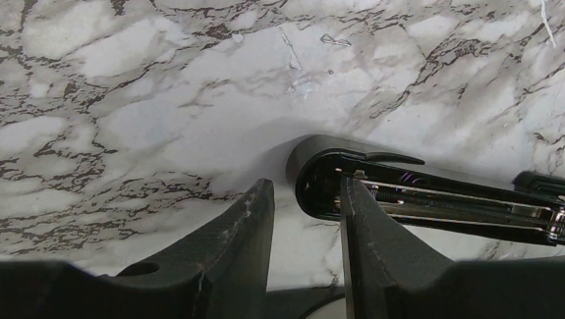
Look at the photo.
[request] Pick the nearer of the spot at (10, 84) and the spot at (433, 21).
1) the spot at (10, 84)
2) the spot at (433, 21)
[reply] 1
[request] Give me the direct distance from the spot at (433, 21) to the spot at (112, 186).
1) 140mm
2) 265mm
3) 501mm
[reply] 1
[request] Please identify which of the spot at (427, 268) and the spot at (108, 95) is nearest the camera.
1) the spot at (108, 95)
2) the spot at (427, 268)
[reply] 2
